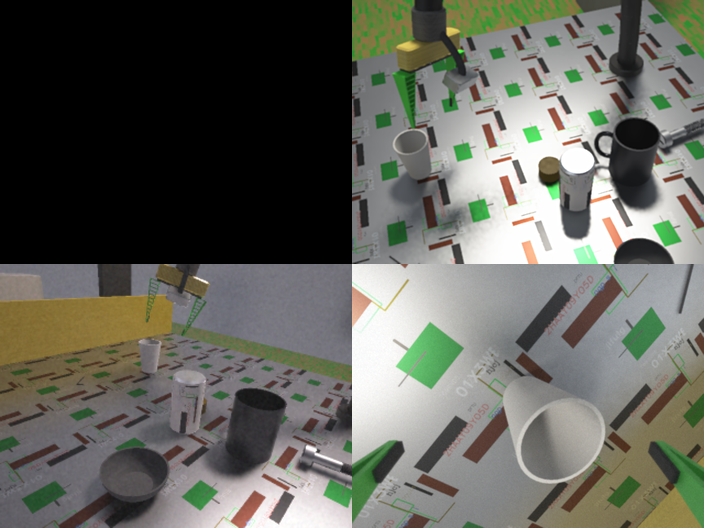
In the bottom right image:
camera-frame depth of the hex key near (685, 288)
27.1 centimetres
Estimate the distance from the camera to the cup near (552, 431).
23.4 centimetres
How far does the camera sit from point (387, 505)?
25.4 centimetres
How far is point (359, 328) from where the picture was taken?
19.4 centimetres
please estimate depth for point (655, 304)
26.9 centimetres
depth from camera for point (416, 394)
22.4 centimetres
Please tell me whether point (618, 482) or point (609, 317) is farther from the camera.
Point (618, 482)
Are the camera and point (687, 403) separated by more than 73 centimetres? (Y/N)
N
